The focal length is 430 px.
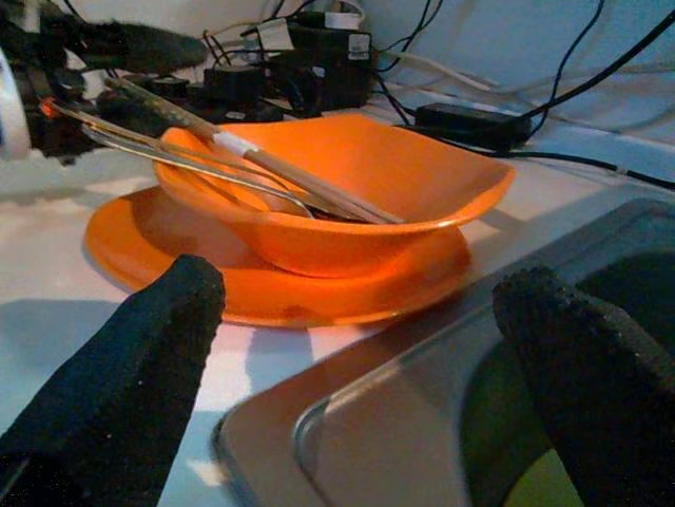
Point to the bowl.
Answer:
[349,186]

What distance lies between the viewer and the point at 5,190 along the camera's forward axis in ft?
1.119

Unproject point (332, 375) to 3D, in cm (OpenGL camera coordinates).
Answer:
(-0.2, -5.4, -17.8)

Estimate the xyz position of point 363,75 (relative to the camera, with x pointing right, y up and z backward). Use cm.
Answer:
(4.0, 25.8, -63.9)

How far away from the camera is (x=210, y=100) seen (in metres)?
0.499

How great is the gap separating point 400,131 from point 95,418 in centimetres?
28.7

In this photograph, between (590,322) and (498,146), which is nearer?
(590,322)

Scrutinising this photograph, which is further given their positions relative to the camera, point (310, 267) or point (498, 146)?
point (498, 146)

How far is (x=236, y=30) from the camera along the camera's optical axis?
28.40 inches

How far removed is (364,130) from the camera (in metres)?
0.320

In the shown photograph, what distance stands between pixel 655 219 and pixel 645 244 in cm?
4.9

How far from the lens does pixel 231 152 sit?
26.0 centimetres

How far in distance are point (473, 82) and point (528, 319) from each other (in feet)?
1.690

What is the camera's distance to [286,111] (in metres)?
0.533

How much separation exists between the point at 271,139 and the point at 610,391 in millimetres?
273

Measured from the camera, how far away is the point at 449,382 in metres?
0.181

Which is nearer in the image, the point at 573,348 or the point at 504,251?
the point at 573,348

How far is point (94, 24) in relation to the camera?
0.854 ft
